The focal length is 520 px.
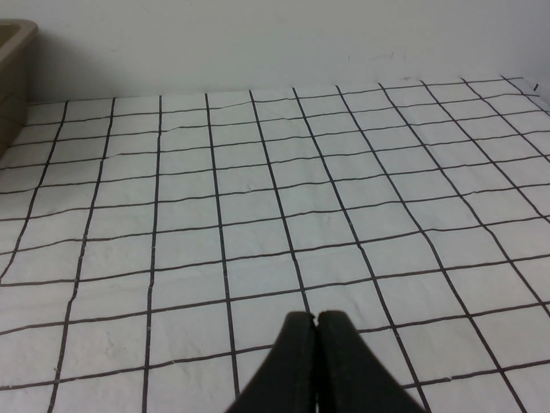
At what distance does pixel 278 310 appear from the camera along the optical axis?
31.9 centimetres

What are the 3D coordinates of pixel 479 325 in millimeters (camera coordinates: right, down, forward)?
(123, 71, 307)

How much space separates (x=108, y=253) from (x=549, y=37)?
516 mm

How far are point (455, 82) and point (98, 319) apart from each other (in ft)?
1.49

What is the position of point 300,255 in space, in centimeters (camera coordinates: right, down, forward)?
(1.8, 3.4, 35.9)

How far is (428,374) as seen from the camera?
0.921 feet

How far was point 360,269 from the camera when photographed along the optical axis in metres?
0.35

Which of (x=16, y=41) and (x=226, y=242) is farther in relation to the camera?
(x=16, y=41)

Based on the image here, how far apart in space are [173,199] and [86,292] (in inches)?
4.24

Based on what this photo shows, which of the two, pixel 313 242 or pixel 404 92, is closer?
pixel 313 242

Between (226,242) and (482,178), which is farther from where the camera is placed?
(482,178)

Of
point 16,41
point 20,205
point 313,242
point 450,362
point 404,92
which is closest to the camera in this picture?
point 450,362

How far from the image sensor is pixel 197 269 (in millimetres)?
352

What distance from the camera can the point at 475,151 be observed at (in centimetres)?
46.2

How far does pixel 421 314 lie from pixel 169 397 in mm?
154

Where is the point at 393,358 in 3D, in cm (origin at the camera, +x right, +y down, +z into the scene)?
(6.7, 8.6, 28.9)

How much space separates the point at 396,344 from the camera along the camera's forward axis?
11.68 inches

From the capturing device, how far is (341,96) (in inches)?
22.05

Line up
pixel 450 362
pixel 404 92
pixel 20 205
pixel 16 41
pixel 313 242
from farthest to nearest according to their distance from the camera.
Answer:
pixel 404 92 → pixel 16 41 → pixel 20 205 → pixel 313 242 → pixel 450 362

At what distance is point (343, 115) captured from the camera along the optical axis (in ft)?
1.73

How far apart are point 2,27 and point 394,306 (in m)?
0.44

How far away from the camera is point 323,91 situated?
1.876ft

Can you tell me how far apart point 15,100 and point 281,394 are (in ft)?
1.62
